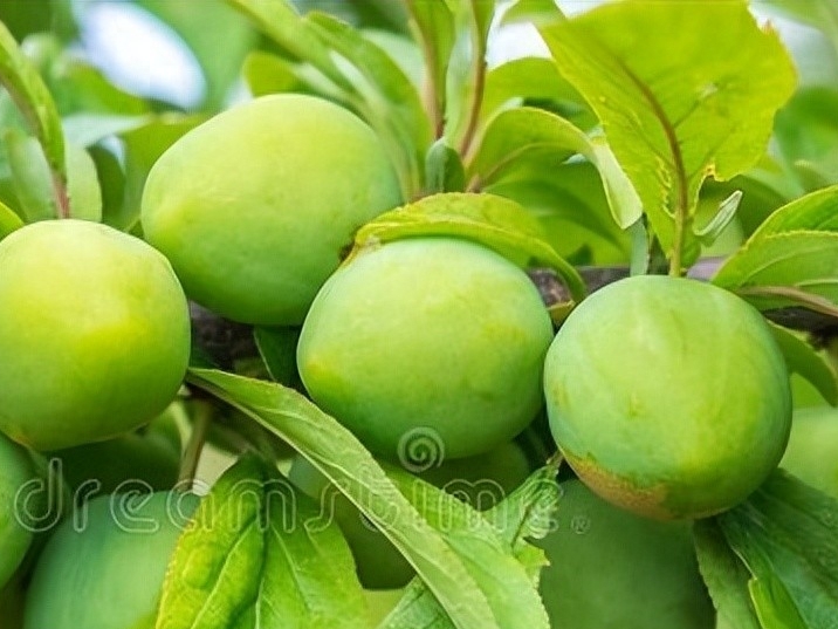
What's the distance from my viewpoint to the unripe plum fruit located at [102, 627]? 316 millimeters.
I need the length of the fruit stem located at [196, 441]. 15 millimeters.
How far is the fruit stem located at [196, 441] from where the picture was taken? 347 millimeters.
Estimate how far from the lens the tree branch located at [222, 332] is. 347 millimeters.
